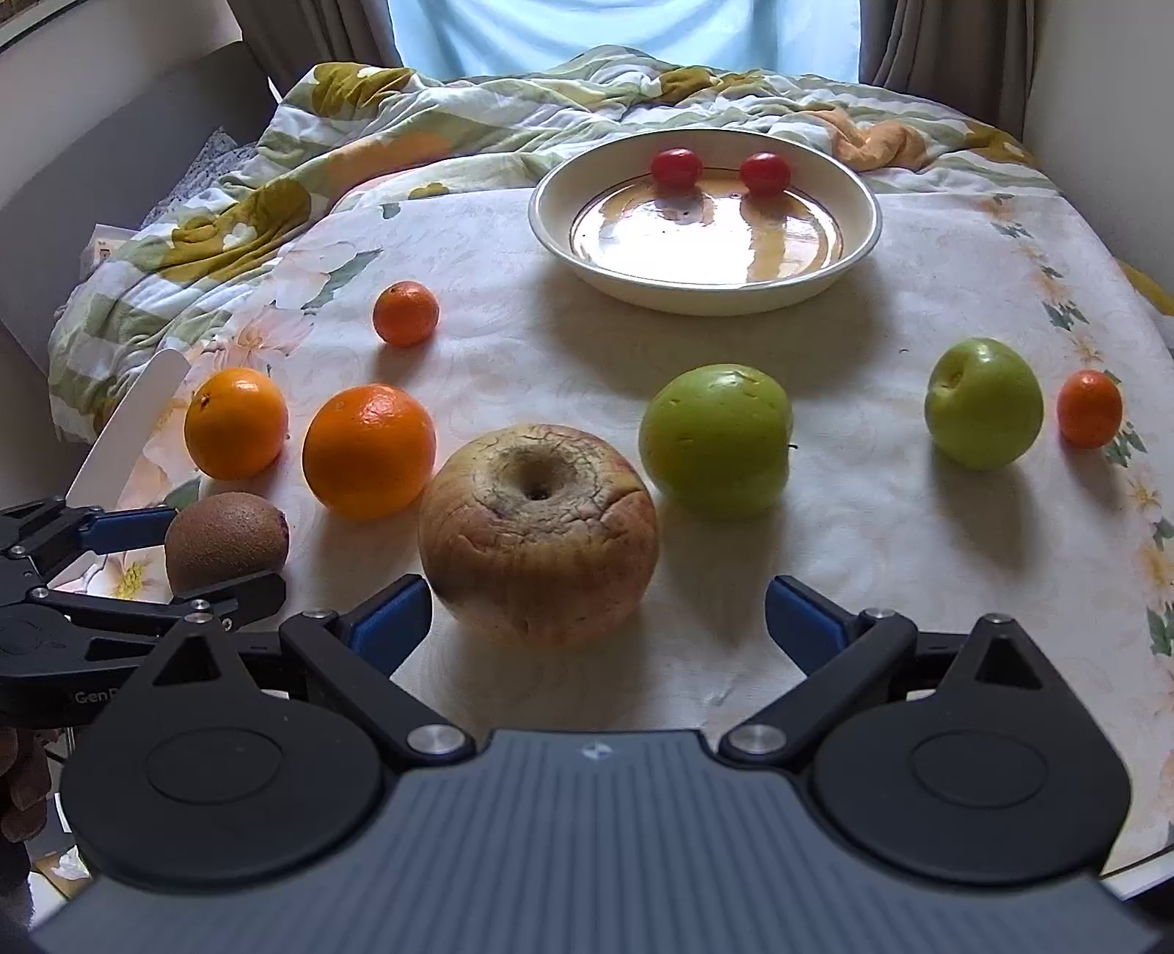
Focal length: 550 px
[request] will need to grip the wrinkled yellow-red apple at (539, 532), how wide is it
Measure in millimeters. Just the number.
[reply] 68
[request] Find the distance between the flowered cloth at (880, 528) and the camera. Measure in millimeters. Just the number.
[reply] 183
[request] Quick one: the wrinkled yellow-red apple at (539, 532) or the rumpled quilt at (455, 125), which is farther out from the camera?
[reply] rumpled quilt
